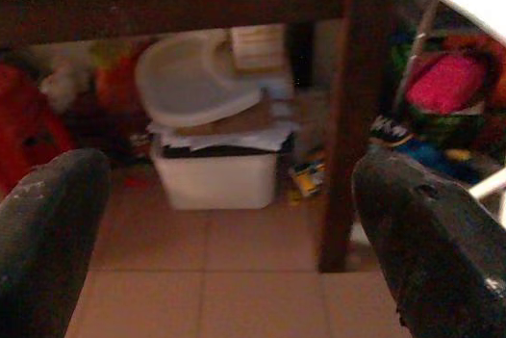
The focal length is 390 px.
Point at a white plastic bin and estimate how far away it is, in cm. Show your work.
Position in the image: (218, 182)
Opposite edges: (158, 171), (274, 188)
Span in the image = √((274 - 158)² + (188 - 171)²) = 117 px
Real span ≈ 31.1 cm
Depth = focal length · real span / span in the image = 390 · 31.1 / 117 = 103.7 cm
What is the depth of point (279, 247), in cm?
95.1
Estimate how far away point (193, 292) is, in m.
0.893
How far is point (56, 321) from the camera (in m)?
0.069
